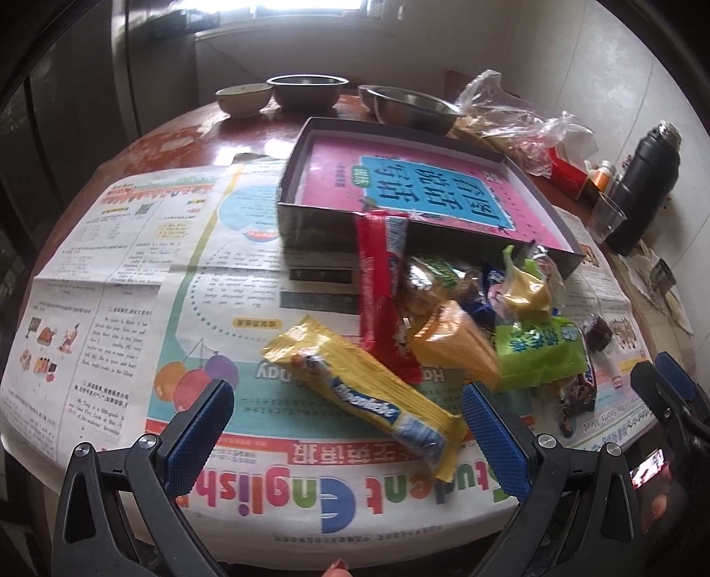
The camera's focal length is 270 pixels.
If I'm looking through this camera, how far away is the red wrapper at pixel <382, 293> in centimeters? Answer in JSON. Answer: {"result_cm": 15.0}
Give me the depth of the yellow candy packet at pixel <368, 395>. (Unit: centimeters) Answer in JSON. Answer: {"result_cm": 12.9}
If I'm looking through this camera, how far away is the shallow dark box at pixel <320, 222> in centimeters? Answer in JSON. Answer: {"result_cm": 18.3}
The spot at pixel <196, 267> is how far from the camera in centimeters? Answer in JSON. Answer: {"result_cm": 18.2}
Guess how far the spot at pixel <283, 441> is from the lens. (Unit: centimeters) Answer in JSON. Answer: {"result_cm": 12.6}
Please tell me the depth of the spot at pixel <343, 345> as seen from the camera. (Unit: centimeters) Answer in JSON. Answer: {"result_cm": 14.3}
